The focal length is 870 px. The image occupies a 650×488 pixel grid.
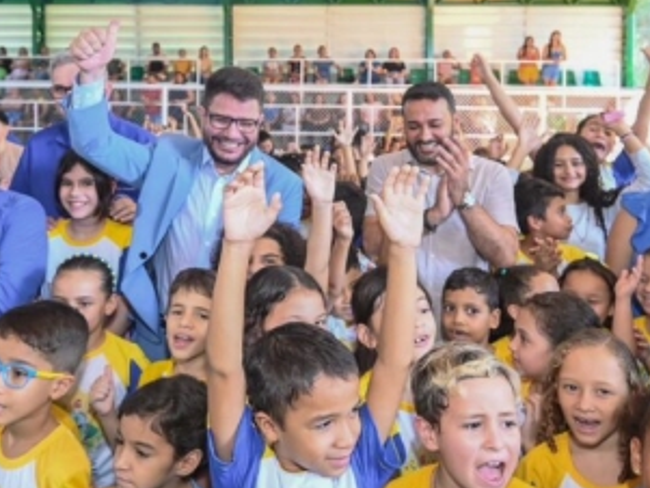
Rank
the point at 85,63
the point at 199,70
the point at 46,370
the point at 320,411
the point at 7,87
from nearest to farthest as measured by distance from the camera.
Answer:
the point at 320,411 → the point at 46,370 → the point at 85,63 → the point at 7,87 → the point at 199,70

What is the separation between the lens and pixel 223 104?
11.8 ft

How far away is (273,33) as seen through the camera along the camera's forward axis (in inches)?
864

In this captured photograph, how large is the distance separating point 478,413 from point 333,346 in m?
0.43

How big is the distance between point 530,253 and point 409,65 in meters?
16.8

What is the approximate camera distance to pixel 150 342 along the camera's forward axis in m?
3.83

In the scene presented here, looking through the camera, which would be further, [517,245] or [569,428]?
[517,245]

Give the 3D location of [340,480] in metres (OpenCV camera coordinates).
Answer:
(0.04, 0.63, 2.35)

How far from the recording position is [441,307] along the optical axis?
3913 mm

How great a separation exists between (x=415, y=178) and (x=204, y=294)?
3.21ft

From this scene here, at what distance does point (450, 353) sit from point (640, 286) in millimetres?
1317

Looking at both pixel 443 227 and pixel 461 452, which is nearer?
pixel 461 452

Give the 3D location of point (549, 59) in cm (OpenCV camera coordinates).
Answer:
(490, -407, 2009)

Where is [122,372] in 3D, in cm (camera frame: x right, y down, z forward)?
(-79, 50, 333)

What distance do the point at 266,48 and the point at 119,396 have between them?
63.4ft

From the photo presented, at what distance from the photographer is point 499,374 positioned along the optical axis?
98.2 inches

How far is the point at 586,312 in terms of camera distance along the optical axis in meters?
3.34

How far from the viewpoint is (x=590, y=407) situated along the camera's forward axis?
9.05ft

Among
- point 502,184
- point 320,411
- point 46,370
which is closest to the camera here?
point 320,411

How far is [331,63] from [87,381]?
15.7 metres

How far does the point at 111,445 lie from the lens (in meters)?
3.06

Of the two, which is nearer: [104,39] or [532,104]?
[104,39]

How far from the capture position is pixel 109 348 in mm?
3373
